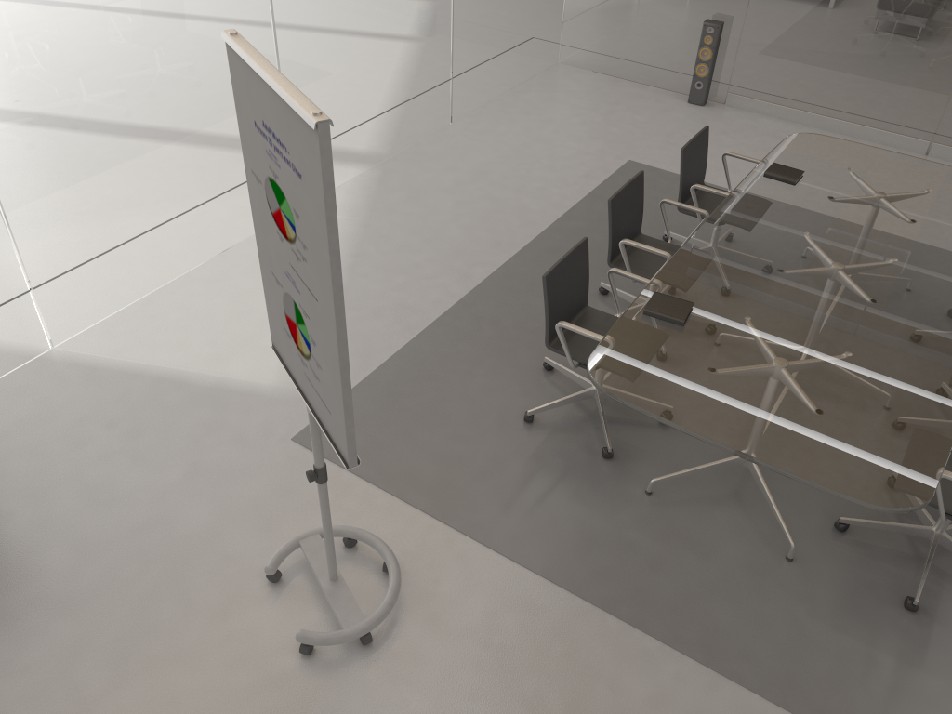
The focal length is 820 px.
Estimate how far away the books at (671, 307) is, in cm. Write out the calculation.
Opposite edges: (647, 302), (689, 315)
Actual size ≈ 19.4 cm
Apparent size = √((689 − 647)² + (315 − 302)²) = 44 px
Distance = focal length × actual size / apparent size = 820 × 19.4 / 44 = 361.5 cm
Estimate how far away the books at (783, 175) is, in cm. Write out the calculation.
Opposite edges: (766, 169), (801, 179)
Actual size ≈ 20.3 cm
Apparent size = √((801 − 766)² + (179 − 169)²) = 36 px
Distance = focal length × actual size / apparent size = 820 × 20.3 / 36 = 462.4 cm
